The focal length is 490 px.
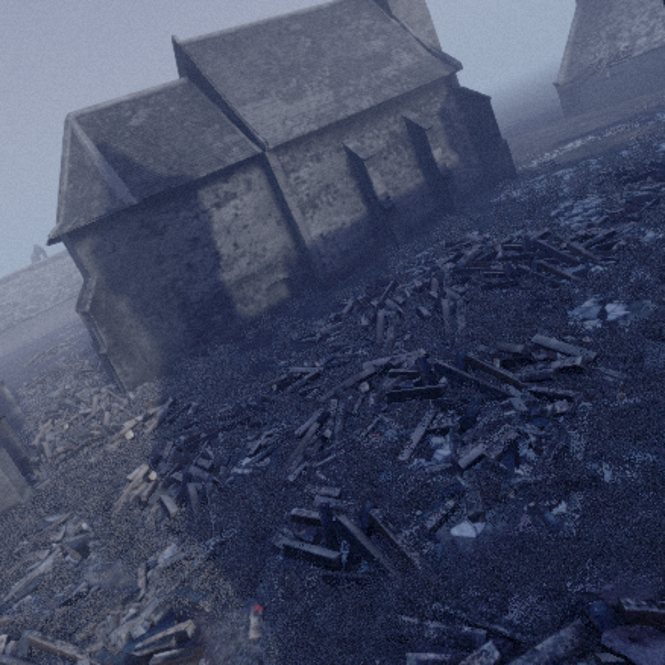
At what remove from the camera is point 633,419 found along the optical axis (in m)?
7.63

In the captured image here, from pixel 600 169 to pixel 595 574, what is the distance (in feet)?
70.3

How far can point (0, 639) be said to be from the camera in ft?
28.6

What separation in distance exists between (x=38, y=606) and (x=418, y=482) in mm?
7726

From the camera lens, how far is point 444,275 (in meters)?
15.9

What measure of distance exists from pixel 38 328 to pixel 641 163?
65477 millimetres

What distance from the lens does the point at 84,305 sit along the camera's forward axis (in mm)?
19390

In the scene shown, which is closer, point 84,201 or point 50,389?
point 84,201

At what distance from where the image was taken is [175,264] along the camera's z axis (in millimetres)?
19385

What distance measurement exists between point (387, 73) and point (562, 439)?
22.7 m

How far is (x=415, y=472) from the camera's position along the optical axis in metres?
8.47

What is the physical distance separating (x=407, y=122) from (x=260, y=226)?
998cm

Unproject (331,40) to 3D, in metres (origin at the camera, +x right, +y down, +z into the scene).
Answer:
(-0.06, -15.77, 24.61)

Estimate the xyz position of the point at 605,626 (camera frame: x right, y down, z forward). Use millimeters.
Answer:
(2581, 2757, 5122)

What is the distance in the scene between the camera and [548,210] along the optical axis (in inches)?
781

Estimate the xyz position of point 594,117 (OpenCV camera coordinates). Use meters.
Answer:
(19.54, -16.27, 36.06)

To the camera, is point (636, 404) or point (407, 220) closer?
point (636, 404)

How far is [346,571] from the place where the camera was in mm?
7433

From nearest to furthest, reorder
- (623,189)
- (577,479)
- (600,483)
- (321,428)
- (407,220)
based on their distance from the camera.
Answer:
(600,483) < (577,479) < (321,428) < (623,189) < (407,220)

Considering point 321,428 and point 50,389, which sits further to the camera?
point 50,389

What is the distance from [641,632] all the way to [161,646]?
6.27m

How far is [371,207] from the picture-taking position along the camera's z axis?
77.3 feet

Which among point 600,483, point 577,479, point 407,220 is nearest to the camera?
point 600,483
